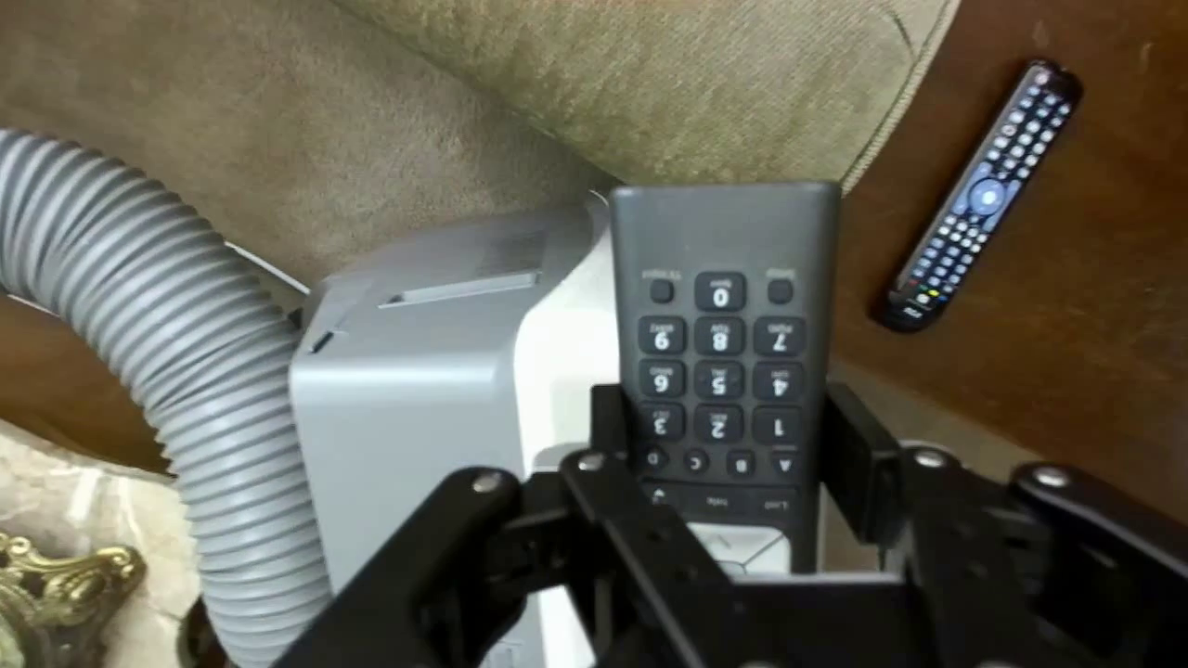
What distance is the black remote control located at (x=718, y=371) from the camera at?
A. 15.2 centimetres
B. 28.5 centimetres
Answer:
A
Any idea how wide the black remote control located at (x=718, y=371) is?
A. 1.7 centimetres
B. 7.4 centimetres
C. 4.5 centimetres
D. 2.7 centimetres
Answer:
C
